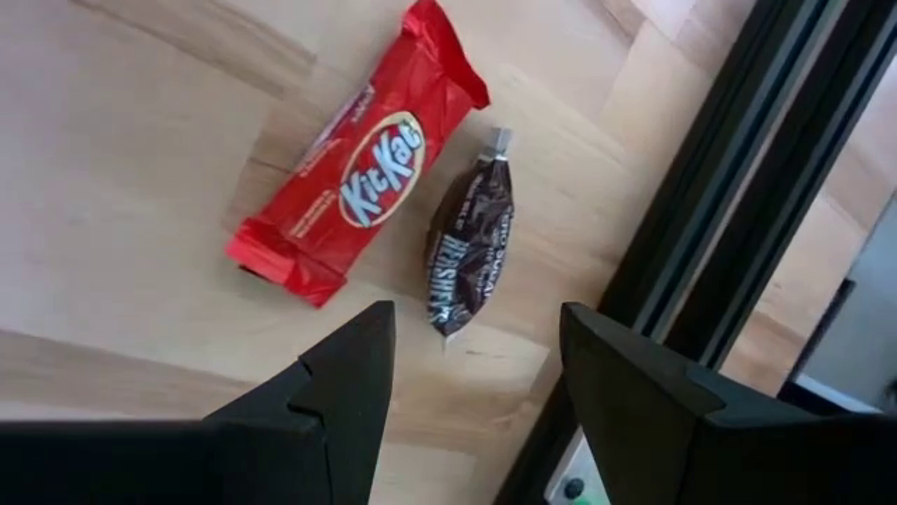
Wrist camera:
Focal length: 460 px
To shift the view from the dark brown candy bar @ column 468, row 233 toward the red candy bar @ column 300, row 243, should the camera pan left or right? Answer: left
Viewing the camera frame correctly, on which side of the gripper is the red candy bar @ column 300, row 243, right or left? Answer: left
